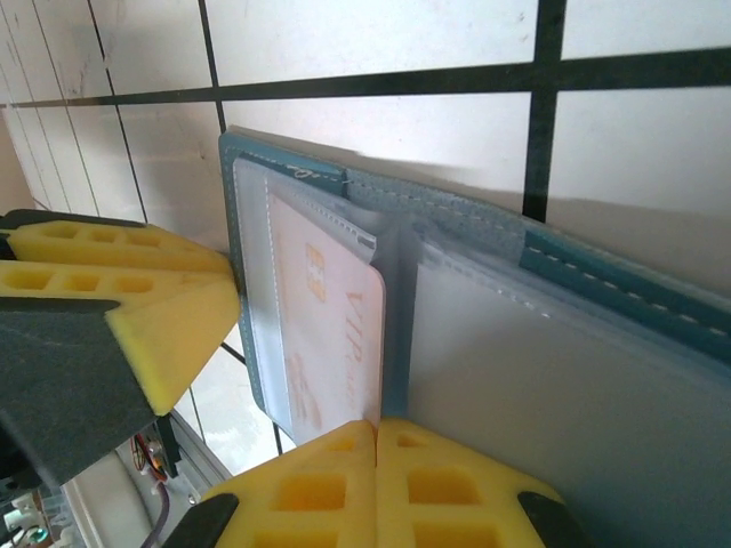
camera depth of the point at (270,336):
5.5 inches
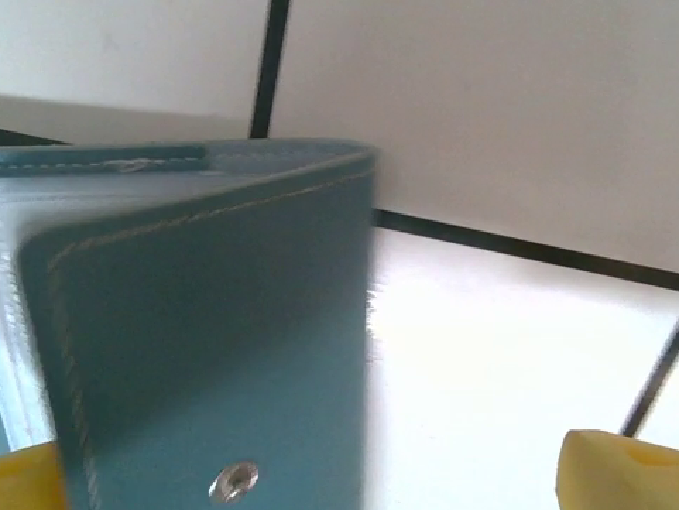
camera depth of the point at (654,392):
5.2 inches
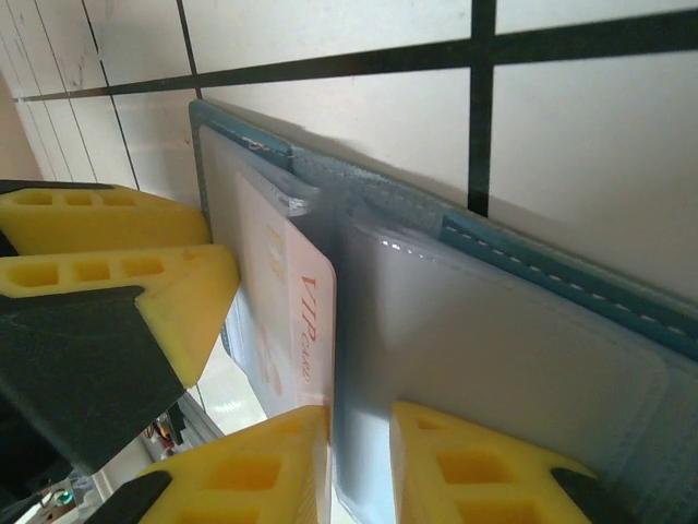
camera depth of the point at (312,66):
3.5 inches
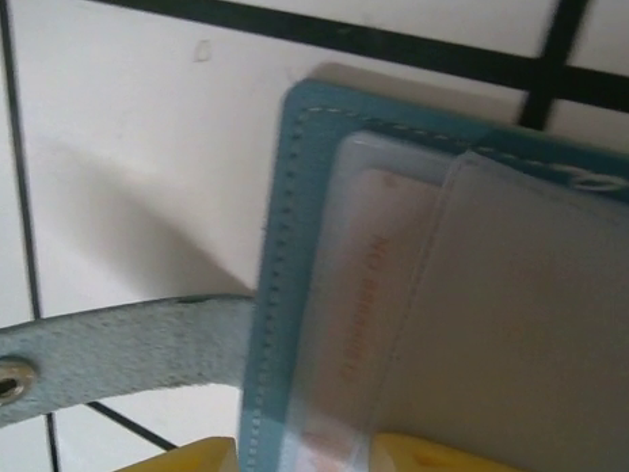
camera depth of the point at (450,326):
3.0 inches
